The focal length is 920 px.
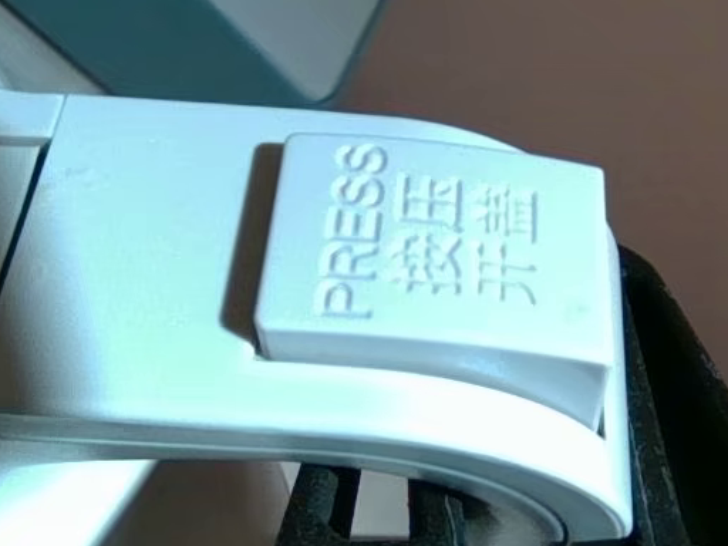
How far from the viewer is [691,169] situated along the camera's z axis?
0.448 metres

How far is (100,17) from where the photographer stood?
34.1cm

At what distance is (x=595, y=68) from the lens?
1.387 feet

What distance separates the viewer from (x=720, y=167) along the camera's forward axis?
17.33 inches

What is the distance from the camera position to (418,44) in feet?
1.463

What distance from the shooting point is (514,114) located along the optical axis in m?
0.460

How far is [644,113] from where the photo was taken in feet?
1.417
